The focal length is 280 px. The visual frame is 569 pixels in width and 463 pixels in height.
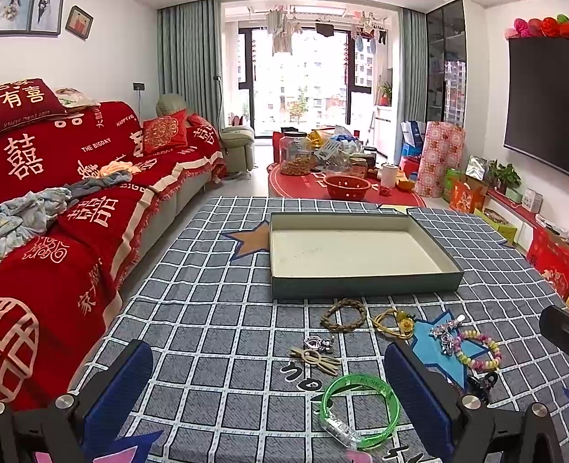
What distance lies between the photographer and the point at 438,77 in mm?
2621

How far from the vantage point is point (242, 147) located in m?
2.60

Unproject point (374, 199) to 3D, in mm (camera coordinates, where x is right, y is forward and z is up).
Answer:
(362, 1084, 134)

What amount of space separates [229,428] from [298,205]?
531 mm

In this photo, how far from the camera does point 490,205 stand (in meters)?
1.93

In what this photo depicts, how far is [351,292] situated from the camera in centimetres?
35.5

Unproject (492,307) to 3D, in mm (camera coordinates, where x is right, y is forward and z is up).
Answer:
(321, 329, -104)

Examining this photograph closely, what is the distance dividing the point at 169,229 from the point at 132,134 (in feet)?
3.06

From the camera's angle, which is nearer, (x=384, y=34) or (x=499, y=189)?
(x=499, y=189)

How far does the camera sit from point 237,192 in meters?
2.46

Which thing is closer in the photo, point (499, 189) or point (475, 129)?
point (499, 189)

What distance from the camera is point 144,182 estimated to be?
1.24 m

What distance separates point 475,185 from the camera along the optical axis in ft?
6.76

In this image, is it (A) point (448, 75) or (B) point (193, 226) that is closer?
(B) point (193, 226)

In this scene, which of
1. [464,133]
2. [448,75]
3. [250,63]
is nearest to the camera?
[464,133]

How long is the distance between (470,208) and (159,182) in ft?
7.75

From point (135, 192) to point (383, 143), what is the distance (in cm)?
382.6

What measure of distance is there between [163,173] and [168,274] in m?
1.22

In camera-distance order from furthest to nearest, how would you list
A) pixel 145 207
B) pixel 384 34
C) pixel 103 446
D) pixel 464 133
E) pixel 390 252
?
pixel 384 34 → pixel 464 133 → pixel 145 207 → pixel 390 252 → pixel 103 446

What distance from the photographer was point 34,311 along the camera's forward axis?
486mm

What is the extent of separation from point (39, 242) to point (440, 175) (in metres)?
3.06

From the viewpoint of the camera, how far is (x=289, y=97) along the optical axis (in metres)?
4.45

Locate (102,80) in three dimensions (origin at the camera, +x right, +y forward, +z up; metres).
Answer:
(-1.566, 1.831, 1.408)
